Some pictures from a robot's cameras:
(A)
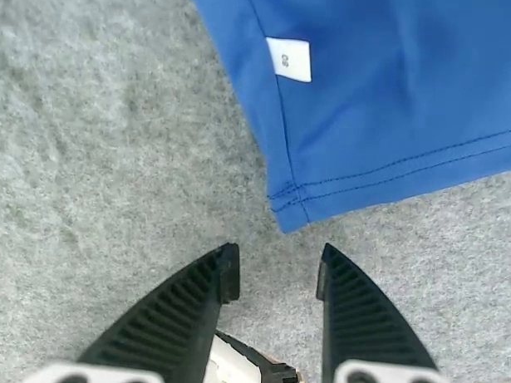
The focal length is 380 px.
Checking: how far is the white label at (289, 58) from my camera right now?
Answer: The depth of the white label at (289, 58) is 13.4 cm.
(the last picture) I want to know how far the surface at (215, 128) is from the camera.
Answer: The camera is separated from the surface at (215, 128) by 18.1 cm.
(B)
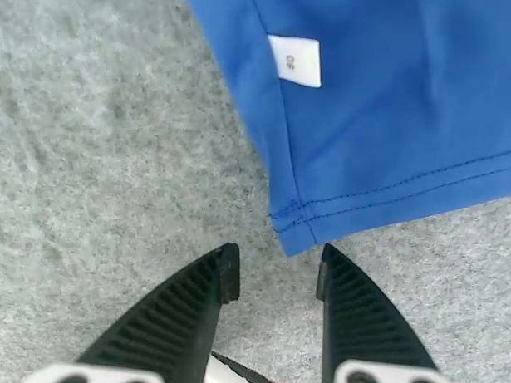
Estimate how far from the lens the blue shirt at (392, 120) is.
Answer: From where the picture was taken, the blue shirt at (392, 120) is about 13.0 cm away.
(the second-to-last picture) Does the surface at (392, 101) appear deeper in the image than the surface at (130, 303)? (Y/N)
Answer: N
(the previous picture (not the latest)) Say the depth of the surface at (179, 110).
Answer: The z-distance from the camera to the surface at (179, 110) is 17.8 cm.
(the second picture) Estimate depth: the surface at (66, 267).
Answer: The depth of the surface at (66, 267) is 20.4 cm.
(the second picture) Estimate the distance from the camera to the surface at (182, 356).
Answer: Measured from the camera, the surface at (182, 356) is 8.6 cm away.
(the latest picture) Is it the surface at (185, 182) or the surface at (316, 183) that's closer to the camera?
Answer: Of the surface at (185, 182) and the surface at (316, 183), the lower depth value goes to the surface at (316, 183).
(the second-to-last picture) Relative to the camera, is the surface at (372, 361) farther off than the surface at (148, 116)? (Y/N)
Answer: N
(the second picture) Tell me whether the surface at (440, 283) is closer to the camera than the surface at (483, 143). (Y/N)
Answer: N
